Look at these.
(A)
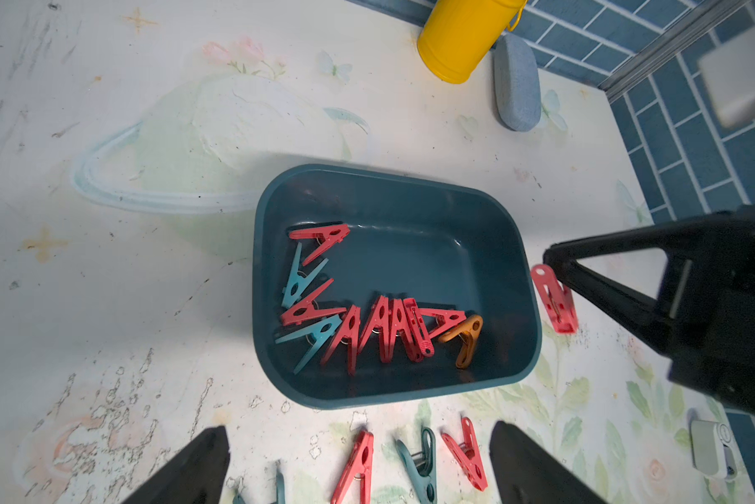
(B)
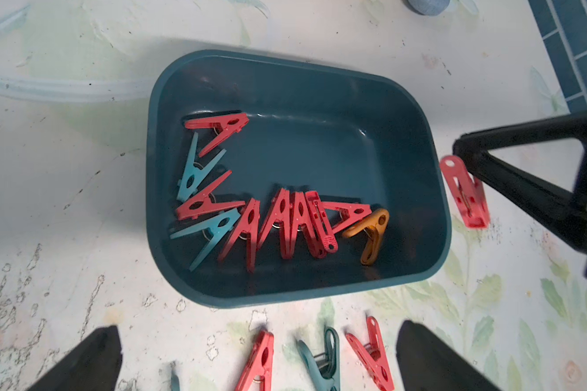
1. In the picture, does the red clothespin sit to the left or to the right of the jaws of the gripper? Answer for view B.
right
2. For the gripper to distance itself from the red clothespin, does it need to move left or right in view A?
left
